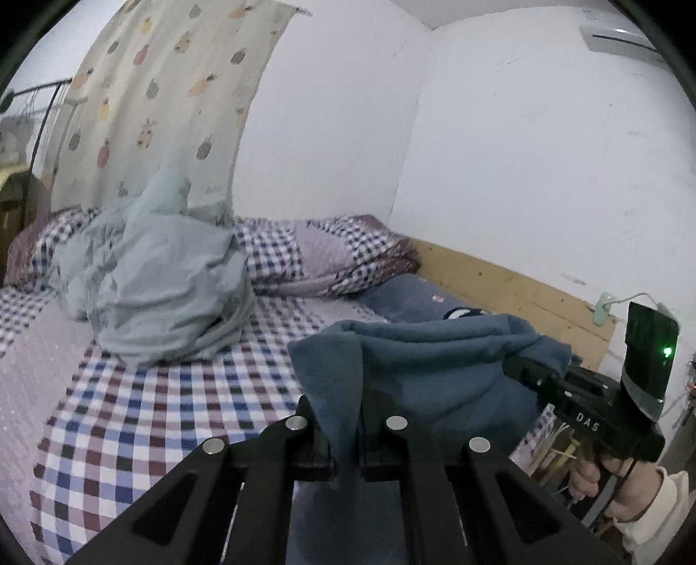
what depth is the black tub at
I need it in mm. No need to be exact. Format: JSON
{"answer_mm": null}
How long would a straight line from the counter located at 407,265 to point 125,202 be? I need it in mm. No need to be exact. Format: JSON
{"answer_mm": null}
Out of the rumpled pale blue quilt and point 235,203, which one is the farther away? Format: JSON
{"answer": "point 235,203"}
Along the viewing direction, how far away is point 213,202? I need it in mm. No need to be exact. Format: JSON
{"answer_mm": 863}
